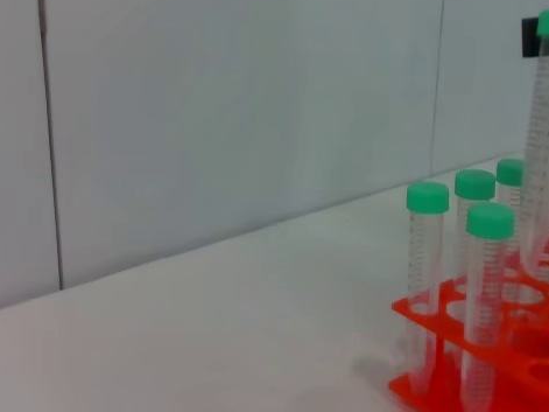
Could you tell me the width of the cap at (490,220)?

I'd say 2.0 cm.

How far back from the lens is the cap at (490,220)?

Around 31.9 cm.

